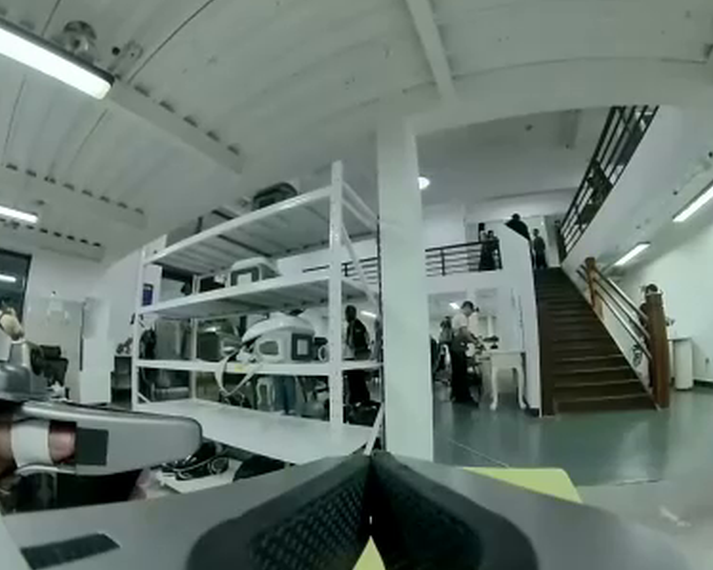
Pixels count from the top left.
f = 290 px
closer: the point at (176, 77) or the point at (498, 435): point at (176, 77)
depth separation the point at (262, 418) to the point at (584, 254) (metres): 2.40
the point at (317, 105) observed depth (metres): 2.00
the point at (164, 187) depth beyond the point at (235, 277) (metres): 1.09
